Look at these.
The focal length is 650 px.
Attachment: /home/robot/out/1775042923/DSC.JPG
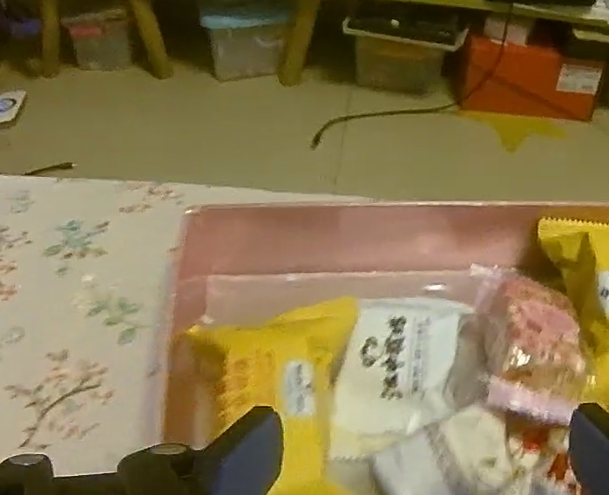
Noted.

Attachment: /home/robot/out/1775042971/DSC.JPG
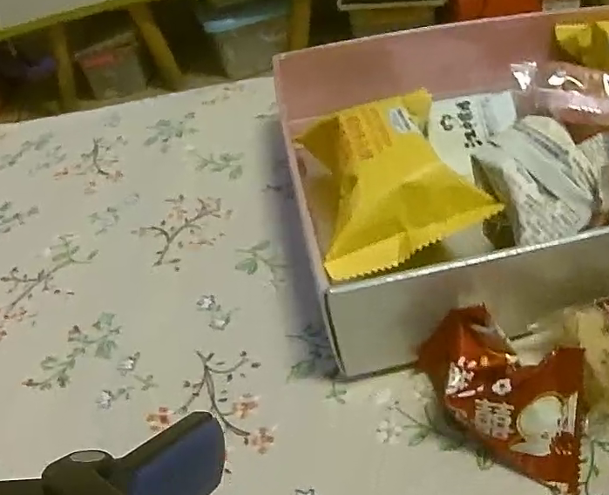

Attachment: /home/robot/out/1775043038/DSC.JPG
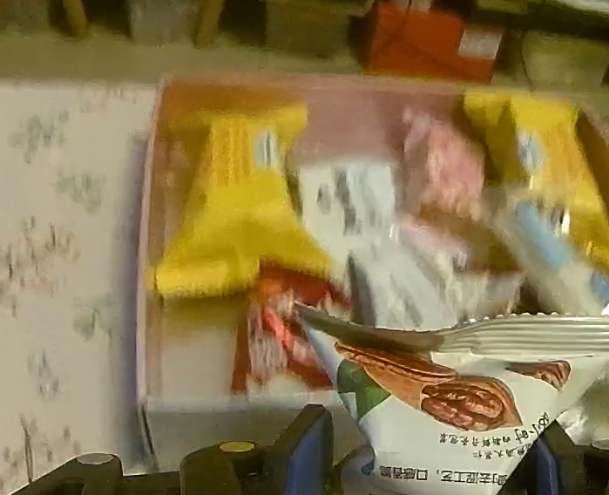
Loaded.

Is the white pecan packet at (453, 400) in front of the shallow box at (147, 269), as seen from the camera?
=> Yes.
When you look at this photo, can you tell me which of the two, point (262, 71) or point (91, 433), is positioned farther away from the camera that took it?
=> Point (262, 71).
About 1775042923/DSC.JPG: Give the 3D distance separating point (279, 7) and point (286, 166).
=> 27.3 centimetres.
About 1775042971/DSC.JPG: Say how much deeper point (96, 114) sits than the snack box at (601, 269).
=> 23.2 centimetres.
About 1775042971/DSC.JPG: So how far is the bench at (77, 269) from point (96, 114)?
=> 16.8 centimetres.
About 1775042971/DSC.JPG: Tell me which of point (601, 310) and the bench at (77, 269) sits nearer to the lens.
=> Point (601, 310).
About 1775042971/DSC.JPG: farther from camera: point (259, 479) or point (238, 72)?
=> Point (238, 72).
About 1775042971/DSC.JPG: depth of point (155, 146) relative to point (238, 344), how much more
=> 13.1 centimetres.
